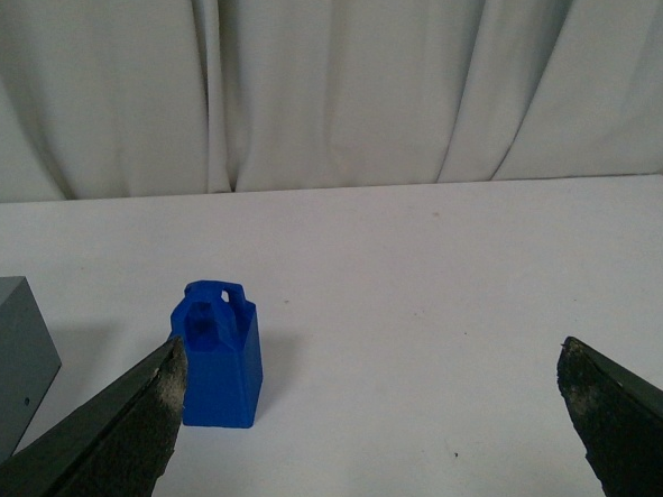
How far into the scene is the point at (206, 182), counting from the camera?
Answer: 58.8 centimeters
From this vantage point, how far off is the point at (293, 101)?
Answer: 53.4 centimeters
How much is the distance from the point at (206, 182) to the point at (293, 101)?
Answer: 15.8 centimeters
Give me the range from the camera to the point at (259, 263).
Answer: 46.0 centimeters
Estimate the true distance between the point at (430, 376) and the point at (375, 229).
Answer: 22.6 centimeters
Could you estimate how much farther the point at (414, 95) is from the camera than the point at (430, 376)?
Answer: 22.2 centimeters
